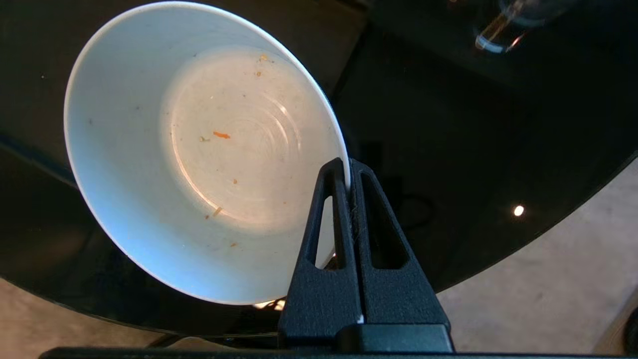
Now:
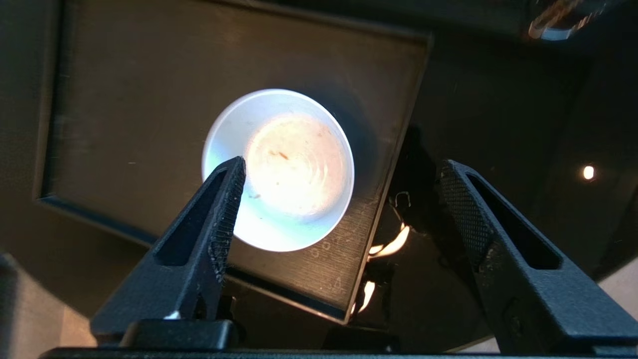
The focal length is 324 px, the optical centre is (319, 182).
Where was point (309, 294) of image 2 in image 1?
hidden
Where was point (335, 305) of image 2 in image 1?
hidden
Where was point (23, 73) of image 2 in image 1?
out of view
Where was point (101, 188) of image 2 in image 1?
[21, 97]
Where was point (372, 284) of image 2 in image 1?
hidden
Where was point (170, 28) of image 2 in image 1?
out of view
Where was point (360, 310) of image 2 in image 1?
hidden
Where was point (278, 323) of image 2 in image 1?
hidden
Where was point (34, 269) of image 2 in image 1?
out of view
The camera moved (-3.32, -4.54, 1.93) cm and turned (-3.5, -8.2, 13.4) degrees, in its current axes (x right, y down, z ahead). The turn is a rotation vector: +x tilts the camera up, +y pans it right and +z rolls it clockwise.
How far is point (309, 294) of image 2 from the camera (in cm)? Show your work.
In image 1: hidden, so can't triangulate
Estimated depth ~ 28.9 cm
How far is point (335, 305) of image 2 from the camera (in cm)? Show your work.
In image 1: hidden, so can't triangulate
Estimated depth ~ 28.4 cm
